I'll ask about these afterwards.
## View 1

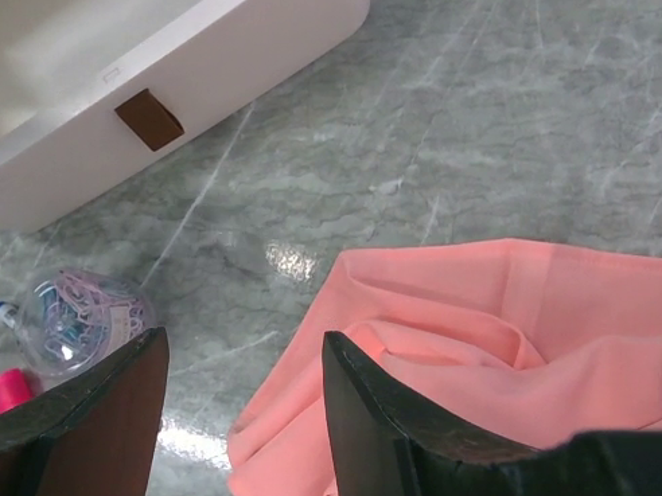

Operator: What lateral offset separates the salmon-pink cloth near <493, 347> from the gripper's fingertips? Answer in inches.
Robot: right 4.5 inches
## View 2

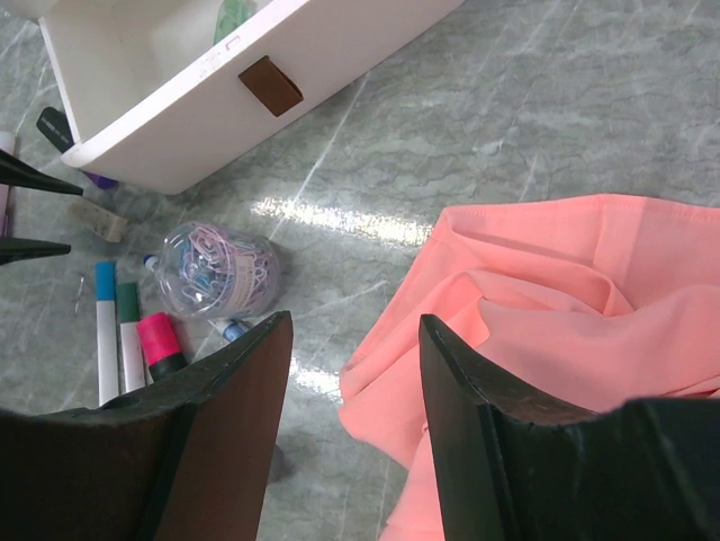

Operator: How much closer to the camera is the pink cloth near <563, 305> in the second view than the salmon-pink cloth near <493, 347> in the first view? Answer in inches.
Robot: 1.6 inches
